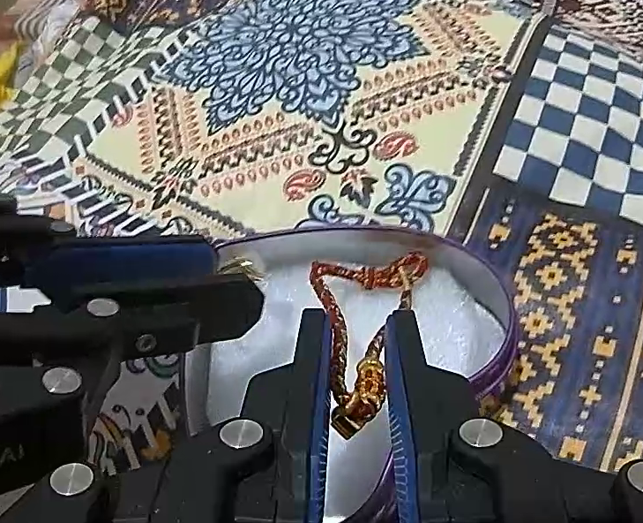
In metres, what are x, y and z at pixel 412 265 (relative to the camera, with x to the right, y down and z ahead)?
(0.027, 0.001, 0.164)

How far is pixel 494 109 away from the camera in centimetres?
21.2

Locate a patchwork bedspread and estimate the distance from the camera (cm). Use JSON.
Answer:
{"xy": [586, 105], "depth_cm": 20.9}

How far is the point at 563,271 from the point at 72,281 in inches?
5.99

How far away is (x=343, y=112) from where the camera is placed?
22.7cm

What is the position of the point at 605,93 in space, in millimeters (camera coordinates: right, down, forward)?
(127, -73, 212)

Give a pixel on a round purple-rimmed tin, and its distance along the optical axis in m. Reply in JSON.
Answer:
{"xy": [503, 317], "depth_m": 0.142}

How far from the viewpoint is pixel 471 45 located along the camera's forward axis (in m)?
0.234

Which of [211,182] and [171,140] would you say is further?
[171,140]

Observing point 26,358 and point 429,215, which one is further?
point 429,215

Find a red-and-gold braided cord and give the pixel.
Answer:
[366,317]

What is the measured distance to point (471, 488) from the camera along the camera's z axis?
73mm

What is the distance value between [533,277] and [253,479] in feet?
0.435

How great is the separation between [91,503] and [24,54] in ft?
2.236

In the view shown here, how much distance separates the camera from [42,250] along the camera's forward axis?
0.430 ft

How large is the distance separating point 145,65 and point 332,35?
0.101 meters

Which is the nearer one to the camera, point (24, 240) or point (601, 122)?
point (24, 240)

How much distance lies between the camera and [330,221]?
8.17 inches

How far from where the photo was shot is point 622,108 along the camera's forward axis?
0.684 feet

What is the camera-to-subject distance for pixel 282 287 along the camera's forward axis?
176 mm
